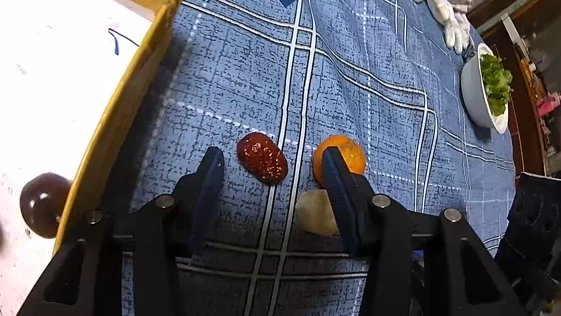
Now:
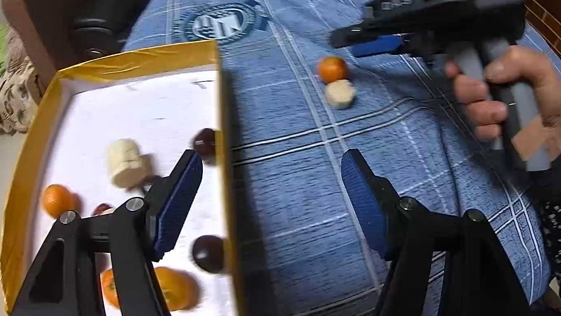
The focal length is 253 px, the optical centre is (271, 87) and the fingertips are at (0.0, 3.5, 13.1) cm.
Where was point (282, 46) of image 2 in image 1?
[293, 53]
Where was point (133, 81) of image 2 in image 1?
out of view
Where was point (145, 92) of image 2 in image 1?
out of view
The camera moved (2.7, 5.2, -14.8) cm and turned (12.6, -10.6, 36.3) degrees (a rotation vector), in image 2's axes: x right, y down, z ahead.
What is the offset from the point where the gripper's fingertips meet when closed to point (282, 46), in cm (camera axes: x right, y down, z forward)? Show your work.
In image 1: (293, 53)
Lens distortion: small
With the camera's turn undone = (293, 53) rotated by (-12.6, 10.6, -36.3) degrees = (330, 84)
Parallax in x = 330 - 282 = 48 px
Pixels from centre = 330 - 271 = 59 px
Depth = (focal length * move right - pixels from centre * move ahead) / parallax = (253 * 2.7 - 59 * (-14.8)) / 48 = (683.1 - (-873.2)) / 48 = 1556.3 / 48 = 32.4 cm
Right of the camera = (x - centre x) * depth / focal length = (282 - 271) * 32.4 / 253 = 1.4 cm
Down from the camera = (y - centre y) * depth / focal length = (46 - 87) * 32.4 / 253 = -5.3 cm
Offset = (right, down, depth) - fingertips = (1.4, -5.3, 32.4) - (0.0, 3.5, 13.1) = (1.4, -8.8, 19.3) cm
Is that point where the fingertips would close? no
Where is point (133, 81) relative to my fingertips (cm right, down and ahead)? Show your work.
In image 1: out of view, so can't triangulate
Depth: about 28.3 cm
Right of the camera: about -17.2 cm
Down from the camera: about -0.7 cm
Offset = (right, down, depth) - fingertips = (-17.2, -0.7, 28.3) - (0.0, 3.5, 13.1) = (-17.2, -4.2, 15.2) cm
Is that point where the fingertips would close? no
